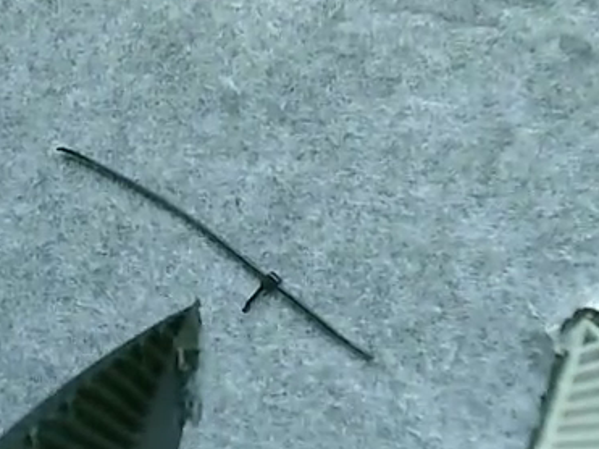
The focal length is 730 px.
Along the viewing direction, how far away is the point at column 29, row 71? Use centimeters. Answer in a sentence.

Measured from the camera, the point at column 29, row 71 is 21.4 cm away.

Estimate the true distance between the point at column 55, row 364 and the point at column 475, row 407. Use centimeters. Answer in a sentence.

The actual distance between the point at column 55, row 364 and the point at column 475, row 407 is close to 12.3 cm.

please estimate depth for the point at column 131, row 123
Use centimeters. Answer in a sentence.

The range from the camera to the point at column 131, row 123 is 21.0 cm.

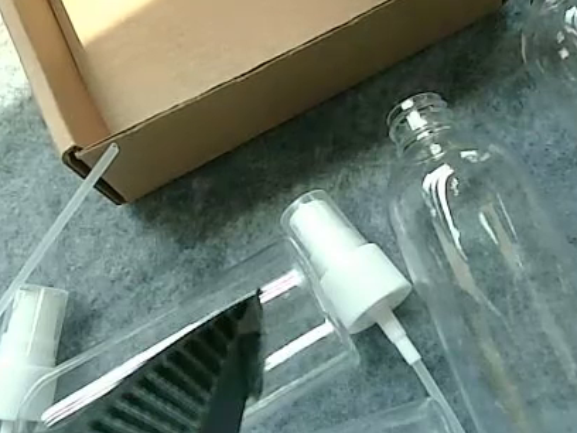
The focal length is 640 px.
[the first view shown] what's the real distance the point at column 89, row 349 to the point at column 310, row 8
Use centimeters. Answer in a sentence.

The direct distance between the point at column 89, row 349 and the point at column 310, row 8 works out to 11.9 cm.

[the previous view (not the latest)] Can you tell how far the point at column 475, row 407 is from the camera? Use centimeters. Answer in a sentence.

Relative to the camera, the point at column 475, row 407 sits at a depth of 19.9 cm.

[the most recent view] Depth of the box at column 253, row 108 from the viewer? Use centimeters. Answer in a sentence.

The box at column 253, row 108 appears at a camera distance of 20.0 cm.

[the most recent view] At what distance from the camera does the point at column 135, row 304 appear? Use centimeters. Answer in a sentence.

Seen from the camera, the point at column 135, row 304 lies at a depth of 20.9 cm.

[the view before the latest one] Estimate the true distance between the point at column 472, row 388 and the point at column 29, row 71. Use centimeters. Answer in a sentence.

The distance from the point at column 472, row 388 to the point at column 29, row 71 is 15.6 cm.

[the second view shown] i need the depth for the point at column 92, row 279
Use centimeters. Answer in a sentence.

The point at column 92, row 279 appears at a camera distance of 21.5 cm.

